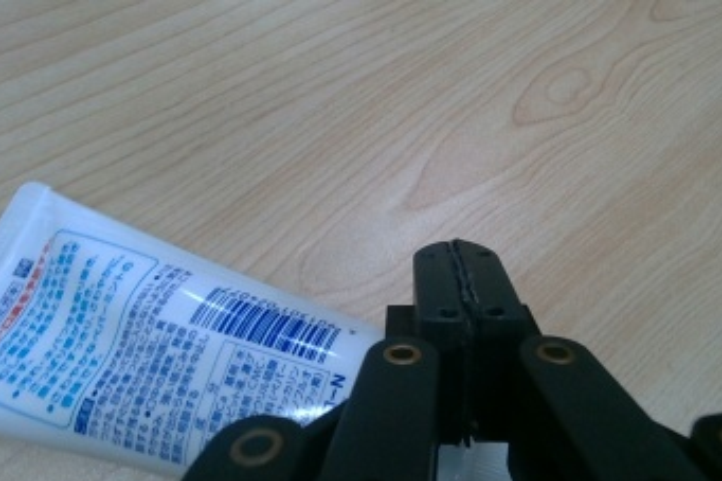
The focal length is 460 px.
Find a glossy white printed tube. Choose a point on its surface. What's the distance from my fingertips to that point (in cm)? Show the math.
Where the fingertips would meet: pixel (443, 262), depth ≈ 11.2 cm
Glossy white printed tube: pixel (125, 344), depth ≈ 11.2 cm
Ahead = object depth − fingertip depth = 11.2 − 11.2 = 0.0 cm
Right of the fingertips ≈ -7.7 cm
Down from the fingertips ≈ 2.0 cm
Total distance = √(ahead² + right² + down²) = √(0.0² + (-7.7)² + 2.0²) = 8.0 cm
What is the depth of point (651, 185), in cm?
17.0
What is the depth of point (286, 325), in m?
0.117
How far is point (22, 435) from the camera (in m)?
0.108
